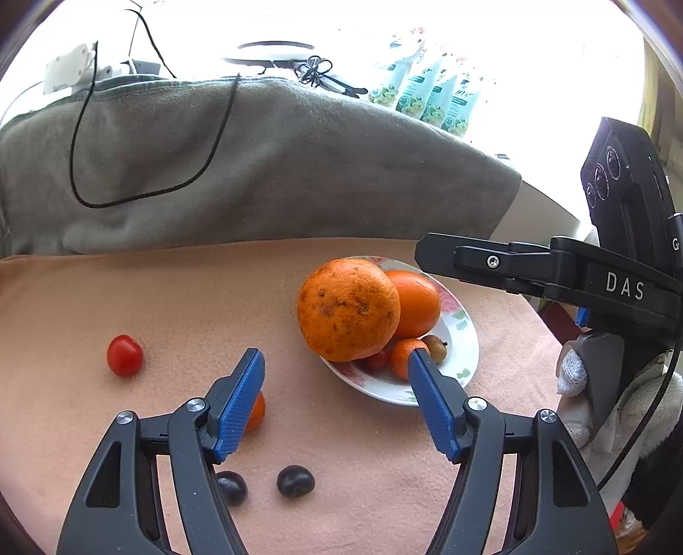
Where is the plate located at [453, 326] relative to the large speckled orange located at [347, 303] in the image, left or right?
right
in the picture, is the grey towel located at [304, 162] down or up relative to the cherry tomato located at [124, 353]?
up
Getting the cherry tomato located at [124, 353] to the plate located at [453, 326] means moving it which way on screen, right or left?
right
